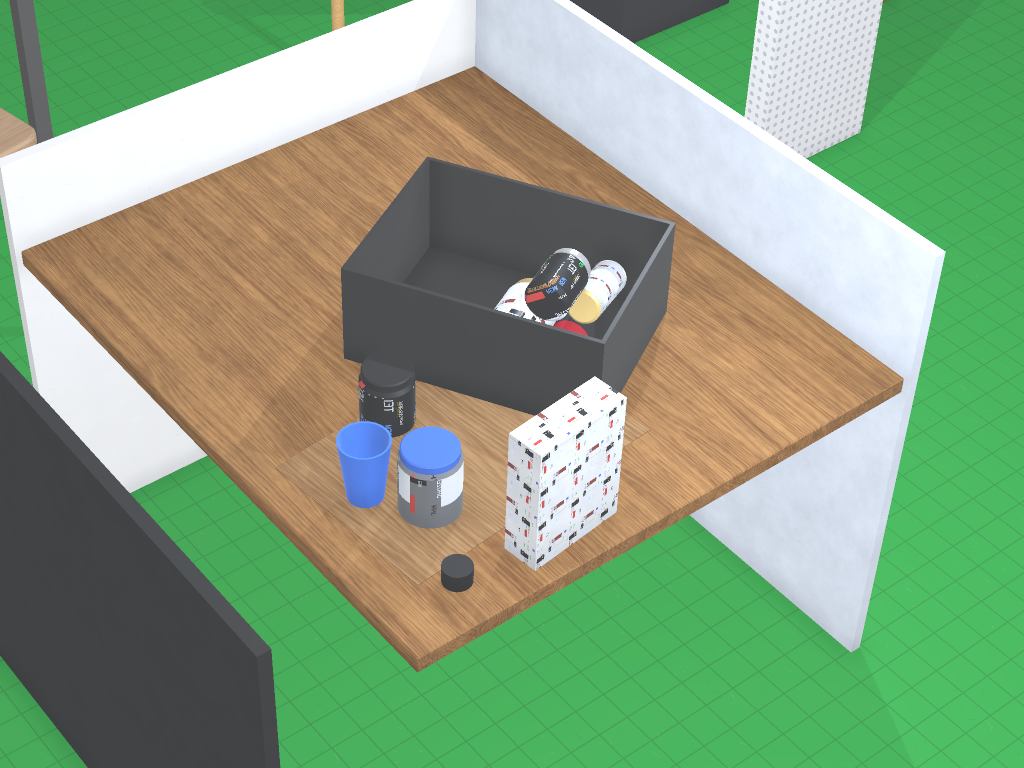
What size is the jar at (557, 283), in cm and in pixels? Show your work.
Actual size ≈ 11.5 cm
Opposite edges: (536, 315), (579, 252)
Size in pixels = √((579 - 536)² + (315 - 252)²) = 76 px
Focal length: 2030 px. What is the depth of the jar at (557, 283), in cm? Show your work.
Depth = focal length · actual size / size in pixels = 2030 · 11.5 / 76 = 307.2 cm
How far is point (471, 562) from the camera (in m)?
2.655
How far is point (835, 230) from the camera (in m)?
2.982
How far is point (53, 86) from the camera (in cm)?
457.9
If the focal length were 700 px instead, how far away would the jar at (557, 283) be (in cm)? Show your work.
Depth = focal length · actual size / size in pixels = 700 · 11.5 / 76 = 105.9 cm
